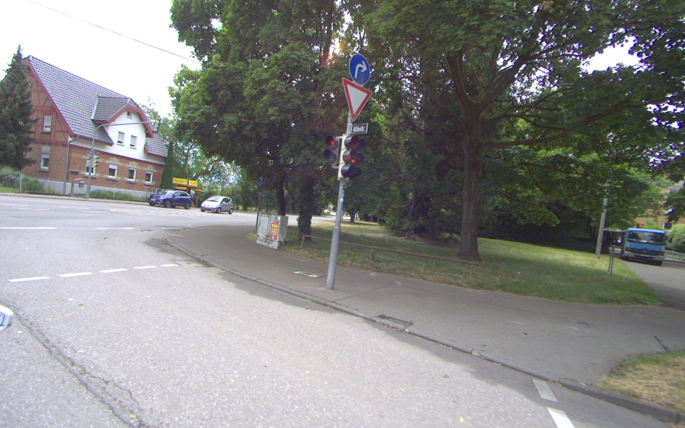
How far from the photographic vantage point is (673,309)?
8944 mm

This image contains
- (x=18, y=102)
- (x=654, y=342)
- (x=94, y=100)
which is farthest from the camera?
(x=94, y=100)

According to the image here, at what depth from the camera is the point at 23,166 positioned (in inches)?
1049

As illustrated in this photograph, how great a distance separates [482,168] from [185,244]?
38.6 feet

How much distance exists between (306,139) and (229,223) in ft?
46.0

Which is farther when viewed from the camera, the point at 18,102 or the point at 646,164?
the point at 18,102

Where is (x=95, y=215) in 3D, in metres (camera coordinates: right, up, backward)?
(-11.40, 0.35, -16.16)

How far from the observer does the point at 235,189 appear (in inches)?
2100

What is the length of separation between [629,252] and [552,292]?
22779 millimetres

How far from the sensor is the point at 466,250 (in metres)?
13.0

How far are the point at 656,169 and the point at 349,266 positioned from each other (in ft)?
40.8

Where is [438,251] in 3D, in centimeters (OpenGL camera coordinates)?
(455, -129, -1692)

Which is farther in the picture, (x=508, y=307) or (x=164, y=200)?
(x=164, y=200)

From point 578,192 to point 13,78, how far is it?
37.1 meters

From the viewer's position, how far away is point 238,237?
46.3ft

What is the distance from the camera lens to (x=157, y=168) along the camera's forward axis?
37.1 m

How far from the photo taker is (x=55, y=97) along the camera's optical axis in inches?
1114

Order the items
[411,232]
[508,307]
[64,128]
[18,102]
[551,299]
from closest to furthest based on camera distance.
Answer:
[508,307] < [551,299] < [411,232] < [18,102] < [64,128]

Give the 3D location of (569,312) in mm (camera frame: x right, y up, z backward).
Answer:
(4632, -1755, -7221)

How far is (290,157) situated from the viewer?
10.5 m

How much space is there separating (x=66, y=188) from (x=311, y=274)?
2907 centimetres

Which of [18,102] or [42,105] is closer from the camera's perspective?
[18,102]

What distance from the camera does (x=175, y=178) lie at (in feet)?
135
